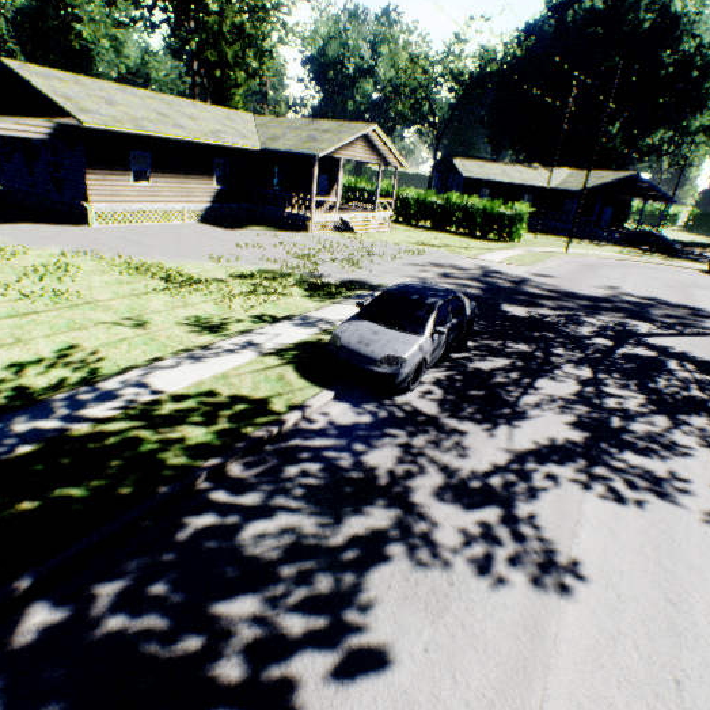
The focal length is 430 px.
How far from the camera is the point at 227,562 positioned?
4.87m

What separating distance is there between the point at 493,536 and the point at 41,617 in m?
4.82

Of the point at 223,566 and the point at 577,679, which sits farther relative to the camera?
the point at 223,566

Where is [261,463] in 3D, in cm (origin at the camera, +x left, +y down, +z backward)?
(135, 155, -641)

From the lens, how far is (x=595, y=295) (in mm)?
19135

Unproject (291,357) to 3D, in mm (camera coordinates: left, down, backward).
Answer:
(1377, 35, -9491)

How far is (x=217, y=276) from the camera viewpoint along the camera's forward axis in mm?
15111

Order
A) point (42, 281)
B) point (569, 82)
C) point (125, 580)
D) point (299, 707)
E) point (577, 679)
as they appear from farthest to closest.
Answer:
1. point (569, 82)
2. point (42, 281)
3. point (125, 580)
4. point (577, 679)
5. point (299, 707)

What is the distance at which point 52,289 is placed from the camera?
12019mm

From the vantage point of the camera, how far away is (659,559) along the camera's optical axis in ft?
18.1

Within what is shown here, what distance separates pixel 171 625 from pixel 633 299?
70.2ft

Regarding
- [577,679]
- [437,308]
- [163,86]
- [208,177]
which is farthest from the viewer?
[163,86]

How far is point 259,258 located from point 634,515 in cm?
1571

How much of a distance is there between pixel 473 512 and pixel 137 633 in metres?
4.00

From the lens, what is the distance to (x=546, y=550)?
17.9ft

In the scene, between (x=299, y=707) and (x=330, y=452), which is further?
(x=330, y=452)

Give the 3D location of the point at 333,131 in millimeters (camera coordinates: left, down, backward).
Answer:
(1350, -14119, -26576)

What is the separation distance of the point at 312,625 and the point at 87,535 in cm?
261

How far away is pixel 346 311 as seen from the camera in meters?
12.8

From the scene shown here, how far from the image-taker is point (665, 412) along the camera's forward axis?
9.30 m

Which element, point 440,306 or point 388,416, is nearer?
point 388,416

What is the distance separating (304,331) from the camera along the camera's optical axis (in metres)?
11.0

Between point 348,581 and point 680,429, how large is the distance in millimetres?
7707
